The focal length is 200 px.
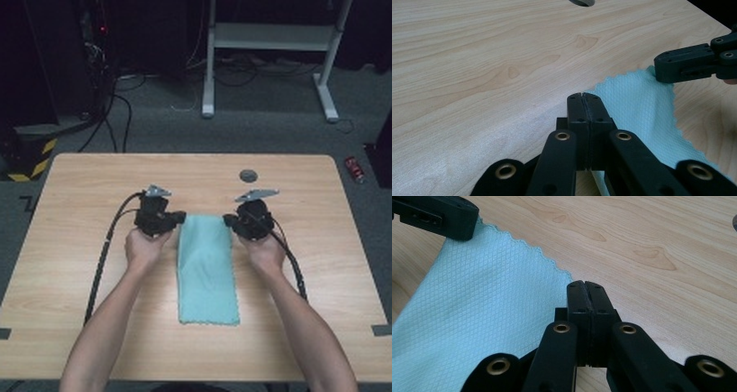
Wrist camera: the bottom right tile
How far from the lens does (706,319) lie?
0.14m

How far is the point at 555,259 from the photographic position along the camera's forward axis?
183 mm

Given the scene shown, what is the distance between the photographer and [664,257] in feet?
0.56

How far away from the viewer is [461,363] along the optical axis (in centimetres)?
12.6

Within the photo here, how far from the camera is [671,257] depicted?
0.17 m

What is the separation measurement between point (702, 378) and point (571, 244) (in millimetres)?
158

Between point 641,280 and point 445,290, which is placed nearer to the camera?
point 445,290

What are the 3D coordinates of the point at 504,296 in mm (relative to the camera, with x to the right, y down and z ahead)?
(-38, 2, 123)

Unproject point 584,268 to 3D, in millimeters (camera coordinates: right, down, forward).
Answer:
(18, -22, 174)

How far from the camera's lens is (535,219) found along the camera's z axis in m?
0.21

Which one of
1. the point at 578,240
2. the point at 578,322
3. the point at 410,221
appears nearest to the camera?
the point at 578,322

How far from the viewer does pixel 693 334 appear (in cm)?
13.5

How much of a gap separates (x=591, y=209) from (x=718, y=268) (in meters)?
0.13

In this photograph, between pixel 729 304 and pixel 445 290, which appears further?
pixel 729 304

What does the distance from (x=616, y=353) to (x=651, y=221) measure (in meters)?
0.17

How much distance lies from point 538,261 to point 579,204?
0.13 m

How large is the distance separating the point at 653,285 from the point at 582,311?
4.12 inches

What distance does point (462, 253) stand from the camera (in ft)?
0.44

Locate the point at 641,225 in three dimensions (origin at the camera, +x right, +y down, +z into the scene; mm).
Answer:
(78, -69, 194)

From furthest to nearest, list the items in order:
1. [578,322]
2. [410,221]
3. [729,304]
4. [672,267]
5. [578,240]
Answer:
[578,240] > [672,267] > [729,304] > [410,221] > [578,322]

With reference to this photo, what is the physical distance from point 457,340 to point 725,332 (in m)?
0.18

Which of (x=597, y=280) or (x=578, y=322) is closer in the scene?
(x=578, y=322)

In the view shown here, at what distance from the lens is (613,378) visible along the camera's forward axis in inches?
2.86
